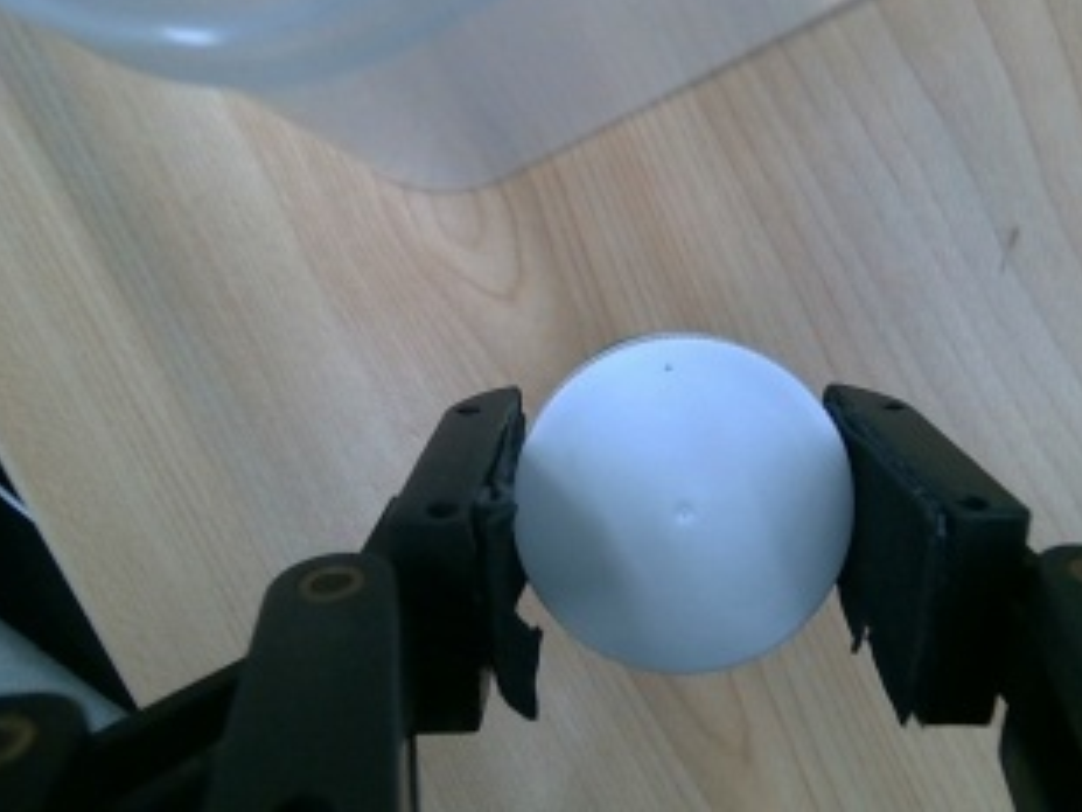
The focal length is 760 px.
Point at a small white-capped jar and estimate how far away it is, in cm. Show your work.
Position in the image: (677, 502)
Edges: (682, 337), (682, 673)
Size in pixels = 673 - 337 = 336 px
Real size ~ 3.9 cm
Distance = focal length * real size / size in pixels = 760 * 3.9 / 336 = 8.8 cm
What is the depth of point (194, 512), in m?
0.166
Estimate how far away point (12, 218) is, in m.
0.161
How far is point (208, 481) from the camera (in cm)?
16.5
